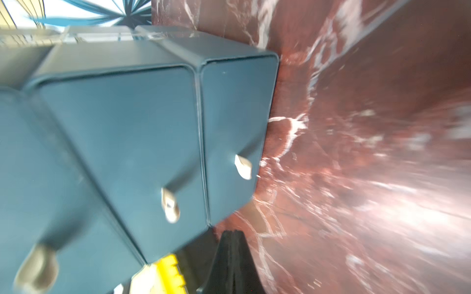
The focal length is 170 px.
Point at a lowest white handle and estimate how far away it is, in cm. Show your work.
Position in the image: (243, 166)
Opposite edges: (242, 177), (243, 157)
Apparent size = sqrt((243 - 242)**2 + (177 - 157)**2) = 20 px
True size ~ 1.9 cm
Depth = focal length * true size / apparent size = 170 * 1.9 / 20 = 16.1 cm
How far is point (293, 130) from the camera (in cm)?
15.2
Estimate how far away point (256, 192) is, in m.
0.24
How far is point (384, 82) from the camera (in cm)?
9.0
